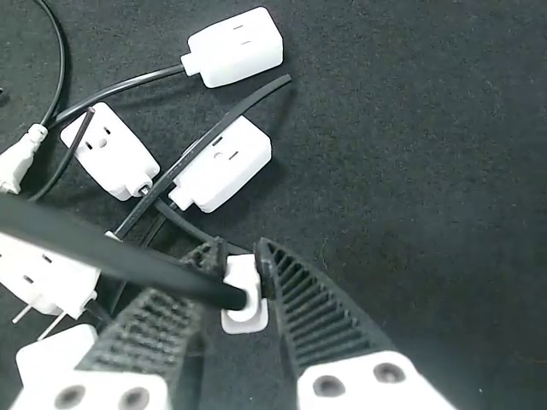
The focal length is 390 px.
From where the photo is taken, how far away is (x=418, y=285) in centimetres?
18.6

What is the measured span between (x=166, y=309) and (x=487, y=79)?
0.216 meters

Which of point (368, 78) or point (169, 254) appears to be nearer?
point (169, 254)

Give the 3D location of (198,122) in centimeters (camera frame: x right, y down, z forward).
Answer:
(-4.0, -4.4, 22.3)

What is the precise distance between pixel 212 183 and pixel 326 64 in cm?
10.3

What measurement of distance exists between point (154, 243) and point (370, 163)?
122mm

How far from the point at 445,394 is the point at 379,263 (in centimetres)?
6.2

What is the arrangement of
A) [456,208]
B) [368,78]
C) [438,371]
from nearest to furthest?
[438,371] < [456,208] < [368,78]

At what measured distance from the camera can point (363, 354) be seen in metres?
0.083

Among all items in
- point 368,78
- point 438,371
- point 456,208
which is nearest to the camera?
point 438,371

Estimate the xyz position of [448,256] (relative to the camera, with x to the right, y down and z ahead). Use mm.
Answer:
(88, 28, 190)

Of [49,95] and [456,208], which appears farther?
[49,95]

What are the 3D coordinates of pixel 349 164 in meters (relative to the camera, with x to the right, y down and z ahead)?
(0.044, -0.019, 0.209)

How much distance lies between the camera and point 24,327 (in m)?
0.192

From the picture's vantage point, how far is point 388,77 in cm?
22.5

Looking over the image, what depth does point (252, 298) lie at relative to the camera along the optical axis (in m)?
0.116

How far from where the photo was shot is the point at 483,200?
0.198 m

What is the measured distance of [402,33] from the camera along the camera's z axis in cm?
23.4

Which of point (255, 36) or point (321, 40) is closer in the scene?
point (255, 36)

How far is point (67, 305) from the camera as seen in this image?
0.574 feet

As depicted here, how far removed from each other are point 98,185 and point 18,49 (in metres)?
0.116

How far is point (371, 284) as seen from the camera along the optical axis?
0.617 ft

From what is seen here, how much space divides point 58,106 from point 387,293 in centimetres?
21.3
